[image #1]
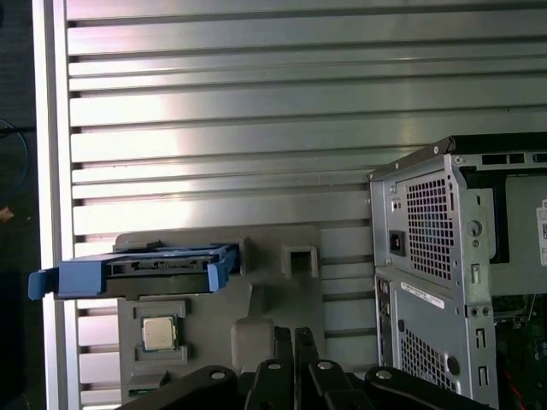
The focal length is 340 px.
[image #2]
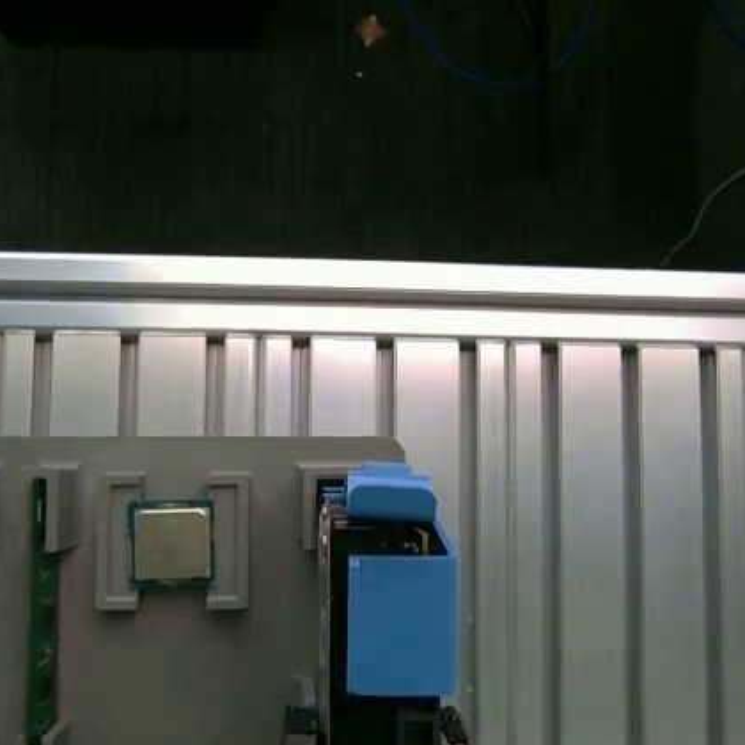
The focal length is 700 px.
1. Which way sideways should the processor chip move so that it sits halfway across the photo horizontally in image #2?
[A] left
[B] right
B
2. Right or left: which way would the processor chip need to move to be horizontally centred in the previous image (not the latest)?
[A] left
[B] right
B
